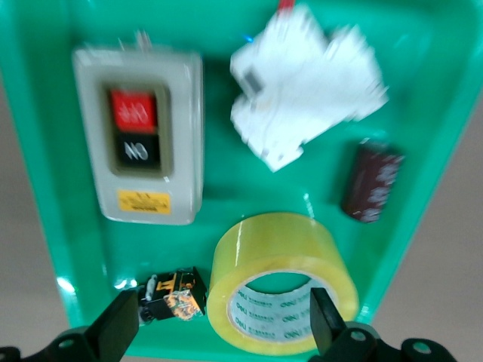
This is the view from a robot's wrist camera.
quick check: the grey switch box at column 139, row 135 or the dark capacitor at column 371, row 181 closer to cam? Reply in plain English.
For the grey switch box at column 139, row 135 versus the dark capacitor at column 371, row 181, closer to the camera is the grey switch box.
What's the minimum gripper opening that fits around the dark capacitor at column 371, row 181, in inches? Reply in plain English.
The real width of the dark capacitor at column 371, row 181 is roughly 1.0 inches.
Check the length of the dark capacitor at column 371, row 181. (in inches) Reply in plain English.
From one end to the other, the dark capacitor at column 371, row 181 is roughly 2.1 inches.
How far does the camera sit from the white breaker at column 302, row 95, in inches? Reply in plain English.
Relative to the camera, the white breaker at column 302, row 95 sits at a depth of 6.2 inches.
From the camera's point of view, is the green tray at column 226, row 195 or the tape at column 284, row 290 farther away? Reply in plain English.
Of the pair the tape at column 284, row 290 and the green tray at column 226, row 195, the one farther out is the tape.
